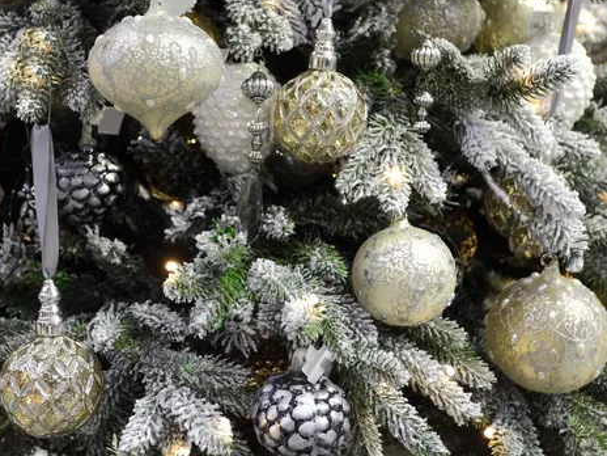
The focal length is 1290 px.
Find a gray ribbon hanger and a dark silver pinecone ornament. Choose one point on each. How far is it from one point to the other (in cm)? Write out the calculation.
Gray ribbon hanger: pixel (46, 197), depth: about 107.1 cm
Dark silver pinecone ornament: pixel (88, 186), depth: about 112.2 cm
Gap in the image plane: about 3.1 cm
Depth gap = 112.2 - 107.1 = 5.1 cm
Total distance = sqrt(gap in the image plane^2 + depth gap^2) = sqrt(3.1^2 + 5.1^2) = 6.0 cm
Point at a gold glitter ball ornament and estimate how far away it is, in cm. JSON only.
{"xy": [319, 108], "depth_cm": 103.1}
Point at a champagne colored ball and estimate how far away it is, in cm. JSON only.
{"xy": [156, 68], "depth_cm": 99.2}
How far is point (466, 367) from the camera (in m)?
1.104
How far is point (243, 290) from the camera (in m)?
1.070
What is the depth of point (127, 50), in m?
0.995
